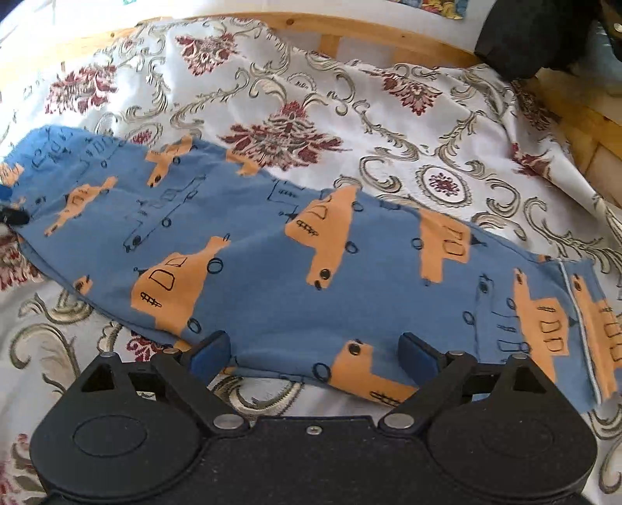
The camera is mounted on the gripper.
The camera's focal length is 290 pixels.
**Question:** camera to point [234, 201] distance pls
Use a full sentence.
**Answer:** In camera coordinates, point [234, 201] has a depth of 8.7 inches.

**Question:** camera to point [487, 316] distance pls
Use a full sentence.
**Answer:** In camera coordinates, point [487, 316] has a depth of 6.8 inches.

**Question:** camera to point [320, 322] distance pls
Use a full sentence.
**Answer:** In camera coordinates, point [320, 322] has a depth of 6.4 inches.

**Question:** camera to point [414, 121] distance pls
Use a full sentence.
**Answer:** In camera coordinates, point [414, 121] has a depth of 15.9 inches.

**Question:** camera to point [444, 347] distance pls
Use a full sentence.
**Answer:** In camera coordinates, point [444, 347] has a depth of 6.3 inches.

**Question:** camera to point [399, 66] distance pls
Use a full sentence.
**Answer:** In camera coordinates, point [399, 66] has a depth of 22.1 inches.

